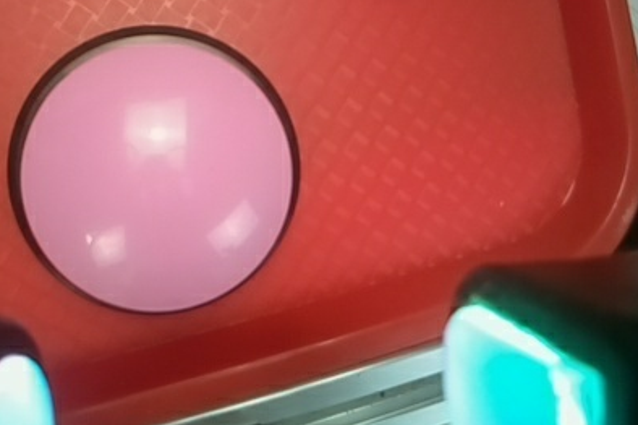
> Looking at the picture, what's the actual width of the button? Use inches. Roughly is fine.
Around 3 inches.
